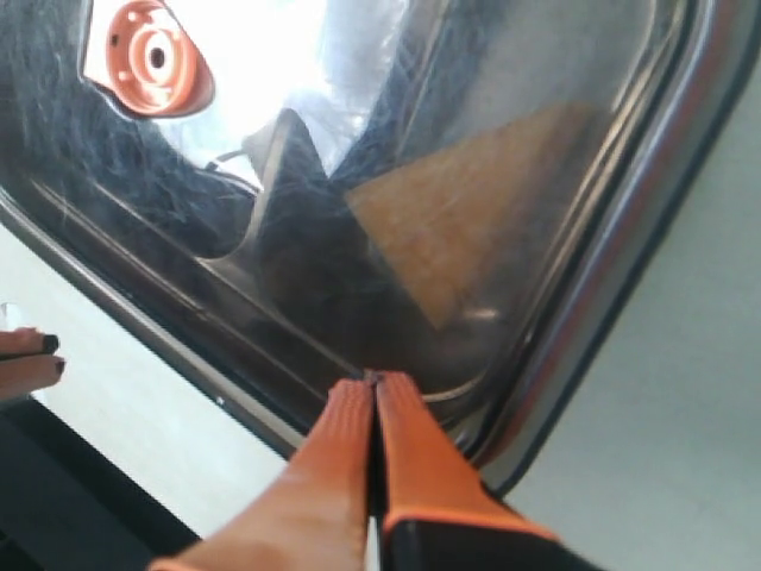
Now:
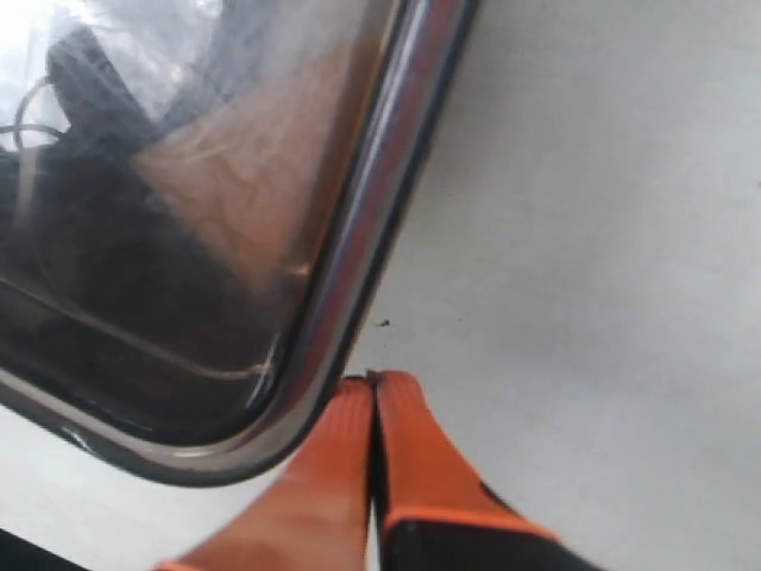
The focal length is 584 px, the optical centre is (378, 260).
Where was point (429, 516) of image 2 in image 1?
on the gripper
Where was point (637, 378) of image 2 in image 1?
out of view
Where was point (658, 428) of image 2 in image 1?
out of view
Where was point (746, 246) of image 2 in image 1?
out of view
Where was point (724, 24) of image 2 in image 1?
out of view
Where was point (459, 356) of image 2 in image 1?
[622, 418]
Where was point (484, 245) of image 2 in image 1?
[664, 308]
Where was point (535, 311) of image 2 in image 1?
[715, 384]
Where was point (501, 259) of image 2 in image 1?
[681, 325]
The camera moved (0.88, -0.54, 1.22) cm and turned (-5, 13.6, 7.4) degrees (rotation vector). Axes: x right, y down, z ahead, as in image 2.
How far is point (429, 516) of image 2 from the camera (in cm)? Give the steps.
Match in image 1: it moves with the camera, so can't triangulate
Depth ≈ 7.0 cm
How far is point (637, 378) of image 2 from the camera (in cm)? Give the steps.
Match in image 1: out of view, so can't triangulate
Depth ≈ 16.7 cm
